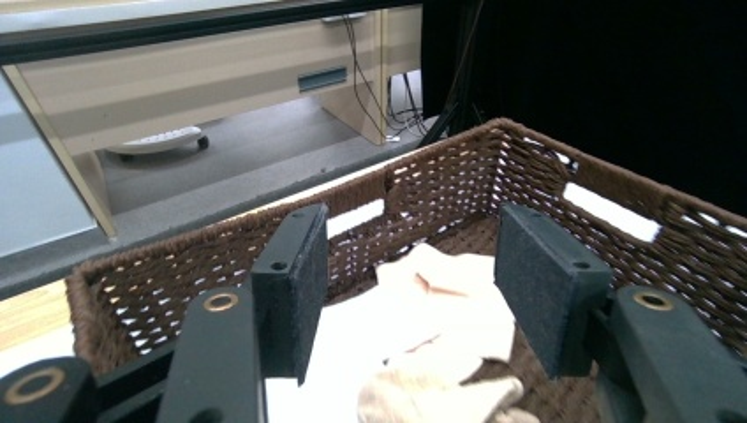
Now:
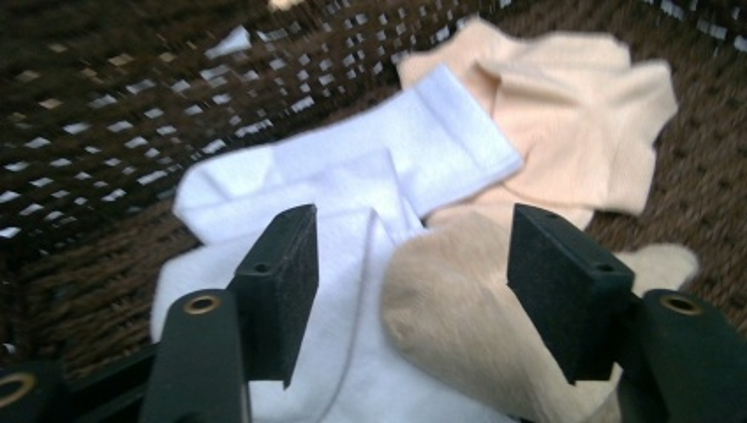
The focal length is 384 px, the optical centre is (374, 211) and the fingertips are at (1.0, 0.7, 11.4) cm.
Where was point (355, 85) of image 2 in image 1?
[350, 279]
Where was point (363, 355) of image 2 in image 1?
out of view
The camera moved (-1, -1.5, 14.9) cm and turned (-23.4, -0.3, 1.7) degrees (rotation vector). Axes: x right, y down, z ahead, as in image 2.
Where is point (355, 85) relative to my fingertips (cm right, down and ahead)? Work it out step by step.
Same point in image 1: (350, 279)
Lens distortion: small
Without the rotation = (350, 279) rotated by (23.4, 0.3, -1.7) degrees = (351, 121)
Disparity in y = 121 - 85 = 36 px
Pixels from centre = 121 - 211 = -90 px
Depth = (focal length · move down - pixels from centre · move ahead) / disparity = (384 · (-1.5) - (-90) · 14.9) / 36 = (-576 - (-1341)) / 36 = 765 / 36 = 21.2 cm
Right of the camera = (x - centre x) · depth / focal length = (355 - 374) · 21.2 / 384 = -1.0 cm
Down from the camera = (y - centre y) · depth / focal length = (85 - 211) · 21.2 / 384 = -7.0 cm
Offset = (right, down, depth) - fingertips = (-1.0, -7.0, 21.2) - (1.0, 0.7, 11.4) = (-2.0, -7.7, 9.8) cm
Would closing now pinch that exact spot? no
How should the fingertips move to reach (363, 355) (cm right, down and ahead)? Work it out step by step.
Same point in image 1: out of view, so can't triangulate
Depth ≈ 13.3 cm
Right of the camera = (x - centre x) · depth / focal length = (363 - 374) · 13.3 / 384 = -0.4 cm
Down from the camera = (y - centre y) · depth / focal length = (355 - 211) · 13.3 / 384 = 5.0 cm
Offset = (right, down, depth) - fingertips = (-0.4, 5.0, 13.3) - (1.0, 0.7, 11.4) = (-1.4, 4.3, 1.9) cm
Would closing now pinch that exact spot? no
